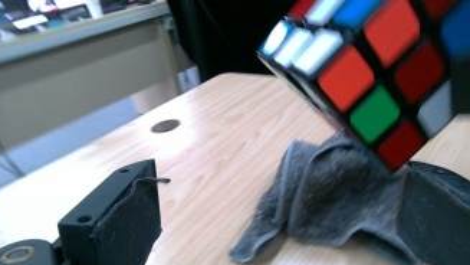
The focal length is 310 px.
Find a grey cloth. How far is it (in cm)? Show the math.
Pixel: (331, 198)
Opposite edges: (325, 244), (326, 141)
Size in pixels = sqrt((326 - 325)**2 + (244 - 141)**2) = 103 px
Actual size ~ 8.5 cm
Depth = focal length * actual size / size in pixels = 310 * 8.5 / 103 = 25.6 cm
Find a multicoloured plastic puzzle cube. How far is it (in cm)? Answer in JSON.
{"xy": [364, 54], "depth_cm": 9.3}
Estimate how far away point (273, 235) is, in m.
0.261
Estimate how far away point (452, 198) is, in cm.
7.4
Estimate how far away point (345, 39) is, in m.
0.091
